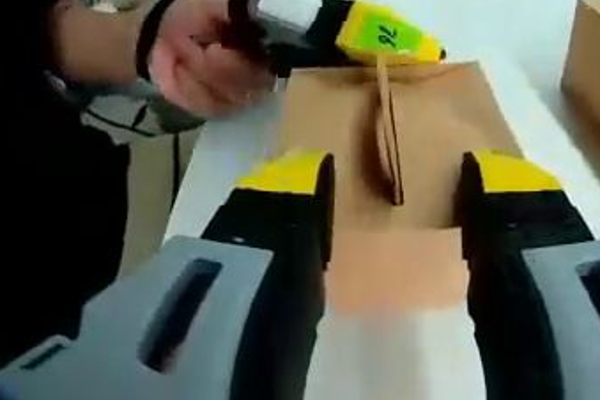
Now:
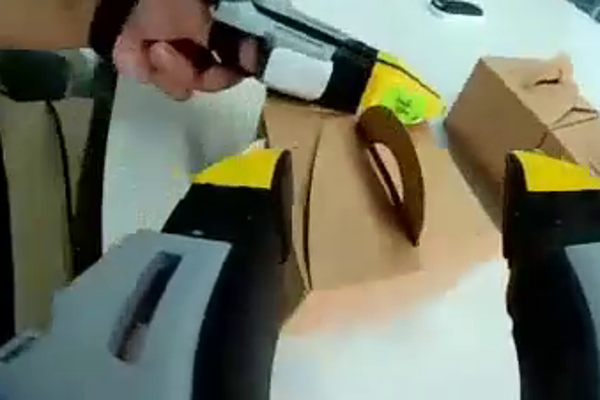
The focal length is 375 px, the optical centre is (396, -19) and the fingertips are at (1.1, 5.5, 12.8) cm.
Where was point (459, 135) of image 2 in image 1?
[574, 93]
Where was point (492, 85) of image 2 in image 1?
[593, 24]
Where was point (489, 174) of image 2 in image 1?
out of view
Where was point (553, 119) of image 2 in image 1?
out of view
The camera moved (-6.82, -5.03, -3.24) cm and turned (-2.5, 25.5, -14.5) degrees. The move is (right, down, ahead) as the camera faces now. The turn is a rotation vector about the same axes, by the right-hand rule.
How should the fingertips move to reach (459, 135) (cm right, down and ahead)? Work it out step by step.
In image 1: (574, 93)
Lens distortion: too large to triangulate
Depth: about 32.5 cm
Right of the camera: about 5.8 cm
Down from the camera: about 14.3 cm
Offset = (right, down, depth) - fingertips = (5.8, 14.3, 32.5) - (1.1, 5.5, 12.8) = (4.7, 8.8, 19.7) cm
If I closed now, would that point be between the fingertips? no
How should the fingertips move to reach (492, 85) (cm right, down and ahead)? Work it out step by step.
In image 1: (593, 24)
Lens distortion: too large to triangulate
Depth: about 30.3 cm
Right of the camera: about 8.2 cm
Down from the camera: about 8.9 cm
Offset = (right, down, depth) - fingertips = (8.2, 8.9, 30.3) - (1.1, 5.5, 12.8) = (7.1, 3.4, 17.5) cm
If I closed now, would that point be between the fingertips? no
